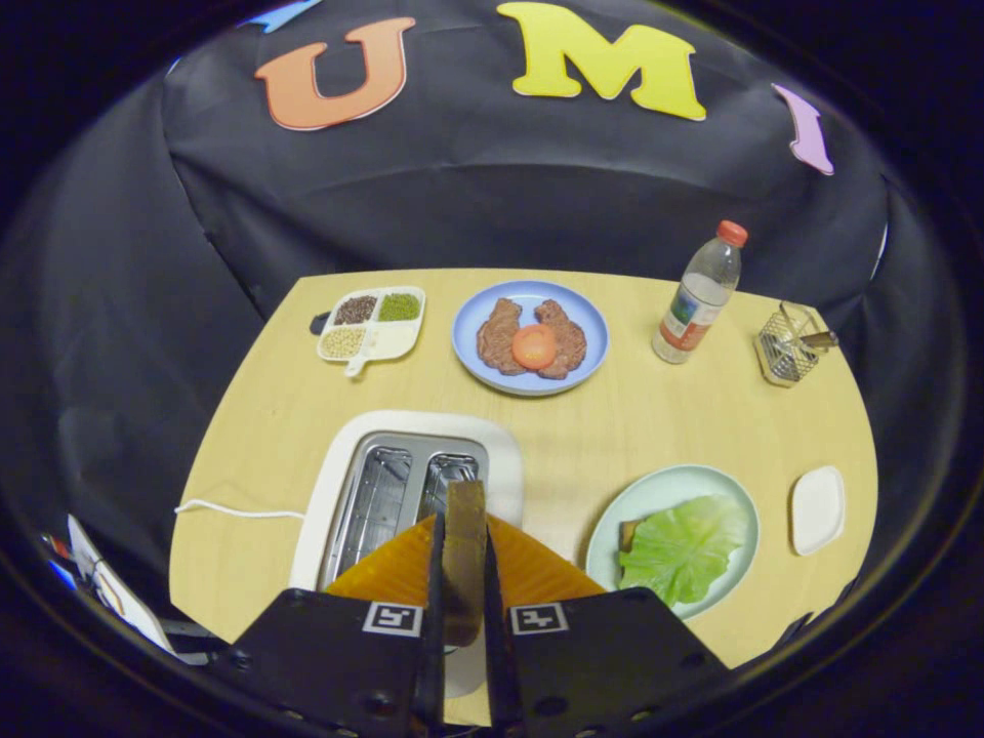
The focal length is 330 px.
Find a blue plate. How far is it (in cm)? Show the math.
Pixel: (528, 293)
Opposite edges: (452, 338), (608, 338)
Size in the image = 608 - 452 = 156 px
True size ~ 21.0 cm
Depth = focal length * true size / size in the image = 330 * 21.0 / 156 = 44.4 cm
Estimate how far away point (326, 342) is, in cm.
45.4
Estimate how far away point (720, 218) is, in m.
0.464
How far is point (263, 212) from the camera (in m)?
0.548
